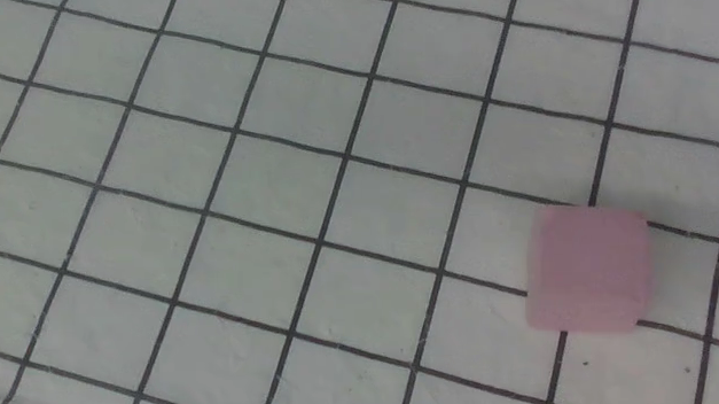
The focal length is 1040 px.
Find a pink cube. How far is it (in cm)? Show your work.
Pixel: (588, 269)
Edge pixels: (587, 333), (593, 207)
Size in pixels = sqrt((593 - 587)**2 + (333 - 207)**2) = 126 px
True size ~ 4.6 cm
Distance = focal length * true size / size in pixels = 1040 * 4.6 / 126 = 38.0 cm
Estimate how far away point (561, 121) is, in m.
0.419
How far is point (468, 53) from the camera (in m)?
0.438
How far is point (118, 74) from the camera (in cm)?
45.6
